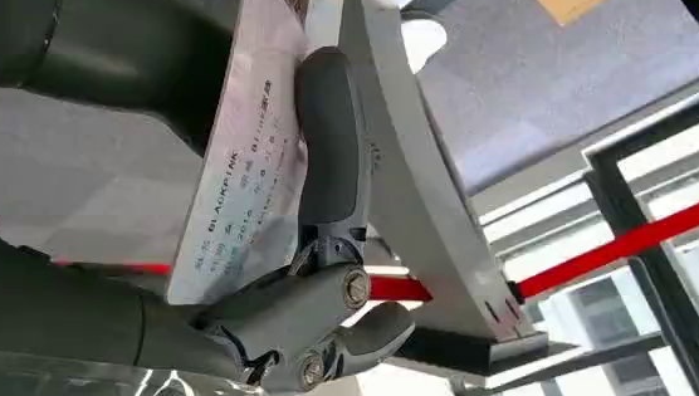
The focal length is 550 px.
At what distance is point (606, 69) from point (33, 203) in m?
2.410

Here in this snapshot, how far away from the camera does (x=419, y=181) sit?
117.6cm

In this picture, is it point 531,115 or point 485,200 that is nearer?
point 531,115

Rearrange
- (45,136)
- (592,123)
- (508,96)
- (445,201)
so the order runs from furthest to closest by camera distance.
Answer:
(592,123) > (508,96) > (45,136) > (445,201)

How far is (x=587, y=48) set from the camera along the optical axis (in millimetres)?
2161

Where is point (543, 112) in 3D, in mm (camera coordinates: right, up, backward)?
(912, 406, -2613)

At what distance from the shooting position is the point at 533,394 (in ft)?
10.547

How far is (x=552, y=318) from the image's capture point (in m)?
3.211

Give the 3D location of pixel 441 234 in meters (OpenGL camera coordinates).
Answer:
(0.183, -0.073, -1.114)

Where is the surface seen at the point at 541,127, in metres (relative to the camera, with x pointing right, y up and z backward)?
(0.953, 0.355, -2.772)

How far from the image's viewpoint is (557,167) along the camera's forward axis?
315.9 centimetres

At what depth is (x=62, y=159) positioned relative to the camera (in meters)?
1.800

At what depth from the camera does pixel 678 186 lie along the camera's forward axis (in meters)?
3.015

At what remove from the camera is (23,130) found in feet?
5.267

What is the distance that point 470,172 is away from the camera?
3065mm

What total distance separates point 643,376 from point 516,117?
1513 mm

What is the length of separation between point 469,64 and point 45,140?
58.56 inches

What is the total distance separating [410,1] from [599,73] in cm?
122.9

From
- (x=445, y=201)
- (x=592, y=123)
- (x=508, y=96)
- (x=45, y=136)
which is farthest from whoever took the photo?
(x=592, y=123)

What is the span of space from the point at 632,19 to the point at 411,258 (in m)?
1.530

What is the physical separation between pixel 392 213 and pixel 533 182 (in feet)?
7.395

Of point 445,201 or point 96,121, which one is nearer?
point 445,201
